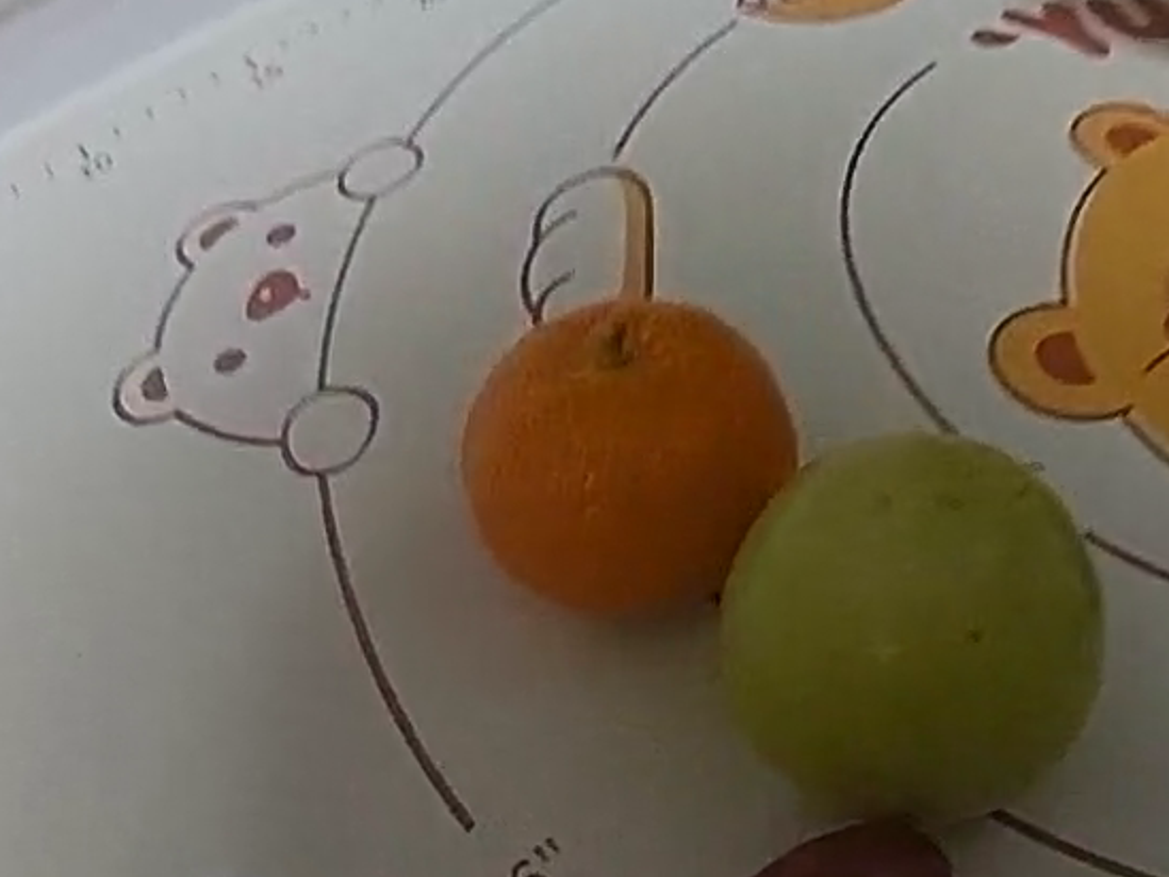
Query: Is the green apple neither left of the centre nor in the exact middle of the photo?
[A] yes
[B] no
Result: [A]
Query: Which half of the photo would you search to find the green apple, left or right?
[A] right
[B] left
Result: [A]
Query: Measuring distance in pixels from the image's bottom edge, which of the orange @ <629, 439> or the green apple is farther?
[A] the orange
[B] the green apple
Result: [A]
